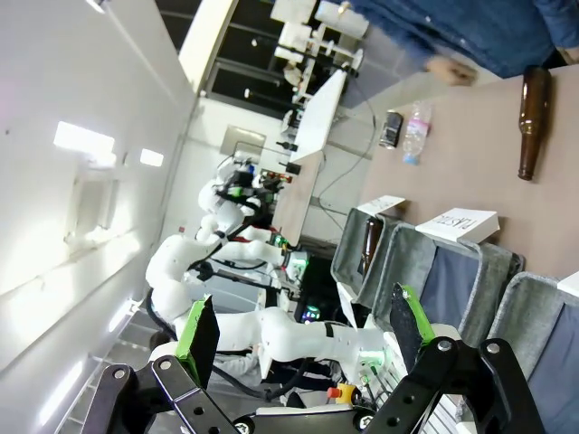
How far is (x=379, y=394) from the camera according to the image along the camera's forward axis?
812 millimetres

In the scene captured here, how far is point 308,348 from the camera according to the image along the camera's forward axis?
888 millimetres

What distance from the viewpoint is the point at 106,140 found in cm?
294.1

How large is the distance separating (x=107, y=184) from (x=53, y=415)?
2.496 meters

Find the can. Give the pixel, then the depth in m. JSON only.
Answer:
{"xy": [391, 128], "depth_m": 0.813}

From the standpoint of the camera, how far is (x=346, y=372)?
3.004 ft

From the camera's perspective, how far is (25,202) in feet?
6.108

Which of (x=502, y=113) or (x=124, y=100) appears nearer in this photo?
(x=502, y=113)

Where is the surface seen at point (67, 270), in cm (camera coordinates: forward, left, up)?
(254.4, 196.7, -40.2)

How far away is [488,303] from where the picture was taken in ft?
1.198

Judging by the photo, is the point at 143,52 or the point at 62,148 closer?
the point at 62,148

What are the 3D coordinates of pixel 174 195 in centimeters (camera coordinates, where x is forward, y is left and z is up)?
(530.9, 182.7, 51.8)

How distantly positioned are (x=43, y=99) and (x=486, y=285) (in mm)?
2650

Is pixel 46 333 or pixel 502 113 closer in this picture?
pixel 502 113

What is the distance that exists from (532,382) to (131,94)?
3.958 metres

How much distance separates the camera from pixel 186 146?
5227mm

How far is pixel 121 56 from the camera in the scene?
277.7 centimetres

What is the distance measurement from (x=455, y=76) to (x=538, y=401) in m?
0.571
